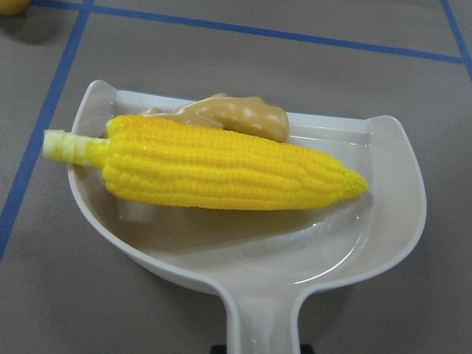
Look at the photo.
Estimate depth: the yellow corn cob at (153, 160). [millimetres] Leave out the unit.
Answer:
181
Can the hand, opened 35 millimetres, get around the yellow corn cob at (153, 160)? Return a boolean.
Answer:
false
Determine the length of the yellow corn cob at (153, 160). [millimetres] Leave out the unit.
Answer:
210
